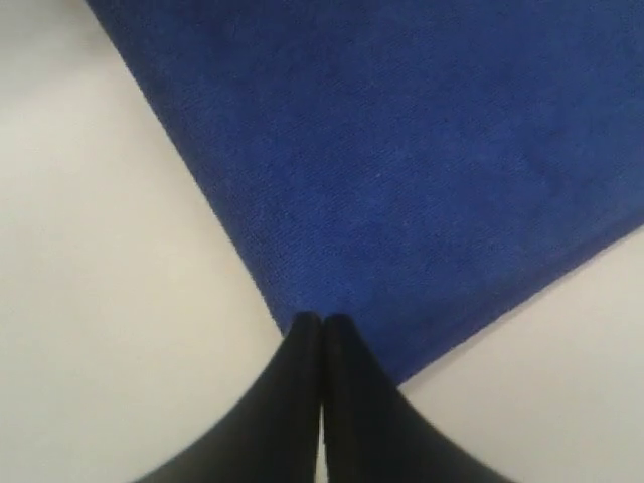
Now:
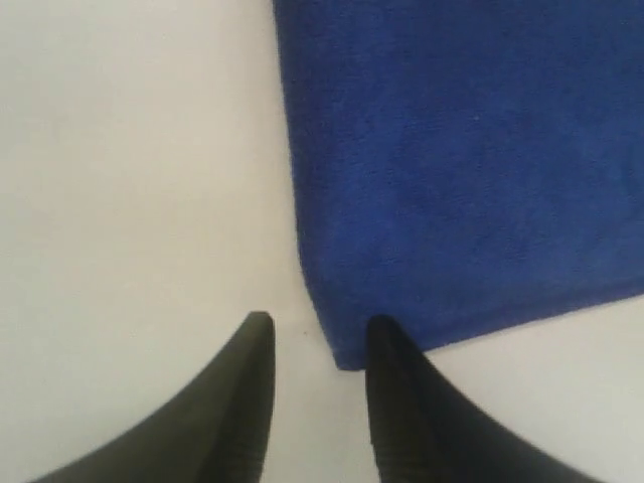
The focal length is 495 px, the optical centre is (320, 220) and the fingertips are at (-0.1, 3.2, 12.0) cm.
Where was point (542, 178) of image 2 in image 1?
[458, 195]
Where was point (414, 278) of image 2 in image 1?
[385, 317]
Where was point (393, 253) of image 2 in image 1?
[360, 303]
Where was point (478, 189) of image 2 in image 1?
[407, 227]
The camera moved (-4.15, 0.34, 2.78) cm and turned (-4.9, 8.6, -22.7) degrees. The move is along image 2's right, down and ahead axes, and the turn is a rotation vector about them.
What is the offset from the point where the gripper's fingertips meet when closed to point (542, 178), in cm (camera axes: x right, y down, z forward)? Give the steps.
Match in image 1: (458, 195)
Lens distortion: small
With the camera's turn undone = (458, 195) rotated by (4.9, -8.6, 22.7) degrees = (390, 194)
Disparity in x = 390 - 542 = -152 px
Pixels from centre = 390 - 320 = 70 px
Depth = (focal length × move right - pixels from centre × move ahead) / disparity = (495 × (-4.15) - 70 × 2.78) / (-152) = (-2054.25 - 194.6) / (-152) = -2248.85 / (-152) = 14.8 cm
Right of the camera = (x - centre x) × depth / focal length = (542 - 320) × 14.8 / 495 = 6.6 cm
Down from the camera = (y - centre y) × depth / focal length = (178 - 220) × 14.8 / 495 = -1.3 cm
Offset = (right, down, depth) - fingertips = (6.6, -1.3, 14.8) - (-0.1, 3.2, 12.0) = (6.7, -4.5, 2.8) cm
If I closed now, would that point be between the fingertips? no
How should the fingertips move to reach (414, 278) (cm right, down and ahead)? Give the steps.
Match in image 1: (385, 317)
Lens distortion: small
With the camera's turn undone = (385, 317) rotated by (4.9, -8.6, 22.7) degrees = (278, 277)
Disparity in x = 278 - 414 = -136 px
Pixels from centre = 278 - 320 = -42 px
Depth = (focal length × move right - pixels from centre × move ahead) / disparity = (495 × (-4.15) - (-42) × 2.78) / (-136) = (-2054.25 - (-116.76)) / (-136) = -1937.49 / (-136) = 14.2 cm
Right of the camera = (x - centre x) × depth / focal length = (414 - 320) × 14.2 / 495 = 2.7 cm
Down from the camera = (y - centre y) × depth / focal length = (278 - 220) × 14.2 / 495 = 1.7 cm
Offset = (right, down, depth) - fingertips = (2.7, 1.7, 14.2) - (-0.1, 3.2, 12.0) = (2.8, -1.5, 2.2) cm
If I closed now, would that point be between the fingertips? no
